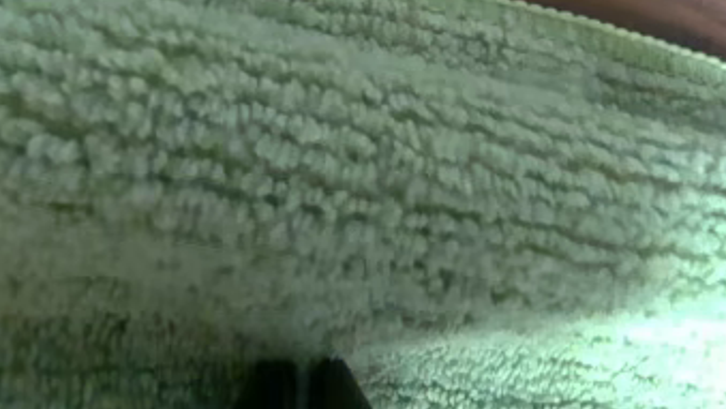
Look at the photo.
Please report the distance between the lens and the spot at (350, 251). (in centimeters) 8.8
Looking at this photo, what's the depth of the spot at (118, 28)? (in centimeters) 7.2
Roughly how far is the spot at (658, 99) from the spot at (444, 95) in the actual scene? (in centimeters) 4.1
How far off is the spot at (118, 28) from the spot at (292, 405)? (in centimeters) 4.8
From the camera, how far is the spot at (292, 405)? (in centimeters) 8.4
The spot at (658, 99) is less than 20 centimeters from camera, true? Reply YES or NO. YES
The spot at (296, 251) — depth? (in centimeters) 8.5
